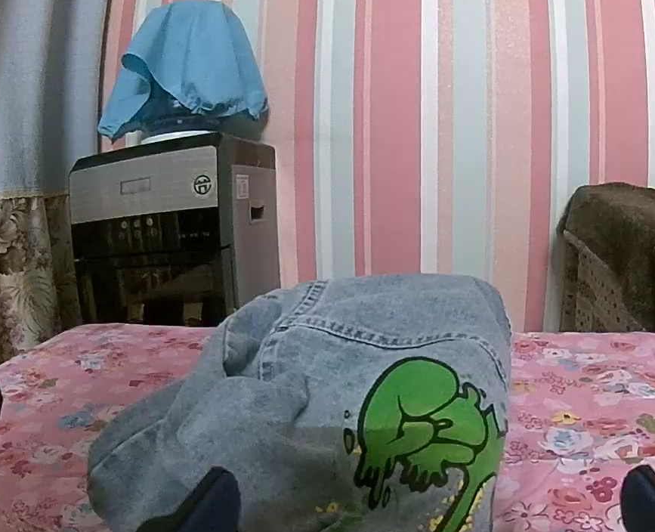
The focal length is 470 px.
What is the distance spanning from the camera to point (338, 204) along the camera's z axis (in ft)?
3.487

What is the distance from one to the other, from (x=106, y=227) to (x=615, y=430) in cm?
86.8

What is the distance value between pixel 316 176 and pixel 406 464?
922 millimetres

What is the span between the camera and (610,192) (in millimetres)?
792

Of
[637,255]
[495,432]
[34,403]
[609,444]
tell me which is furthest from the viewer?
[637,255]

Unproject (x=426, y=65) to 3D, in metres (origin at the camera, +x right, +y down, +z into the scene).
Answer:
(0.199, -0.455, 0.961)

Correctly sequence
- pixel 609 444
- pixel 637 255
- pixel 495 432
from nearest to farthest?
pixel 495 432, pixel 609 444, pixel 637 255

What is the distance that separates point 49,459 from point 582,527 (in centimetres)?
40.3

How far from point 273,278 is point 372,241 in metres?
0.243

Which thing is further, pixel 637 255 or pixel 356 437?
pixel 637 255

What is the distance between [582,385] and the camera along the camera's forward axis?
0.388 metres

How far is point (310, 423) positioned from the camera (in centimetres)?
21.7

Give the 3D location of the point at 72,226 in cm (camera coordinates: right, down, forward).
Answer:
(-52.5, -9.6, 84.6)

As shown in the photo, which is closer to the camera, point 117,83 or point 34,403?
point 34,403

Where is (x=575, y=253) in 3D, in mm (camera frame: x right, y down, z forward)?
(526, -39, 898)

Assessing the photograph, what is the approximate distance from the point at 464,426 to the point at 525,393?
22.4 cm

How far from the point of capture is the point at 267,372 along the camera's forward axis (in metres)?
0.276

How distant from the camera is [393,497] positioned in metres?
0.184

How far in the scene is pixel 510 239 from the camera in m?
0.983

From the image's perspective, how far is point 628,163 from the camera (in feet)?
2.905

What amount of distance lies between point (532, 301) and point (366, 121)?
1.843ft

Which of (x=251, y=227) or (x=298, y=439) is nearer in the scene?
(x=298, y=439)

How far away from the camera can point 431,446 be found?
0.190m
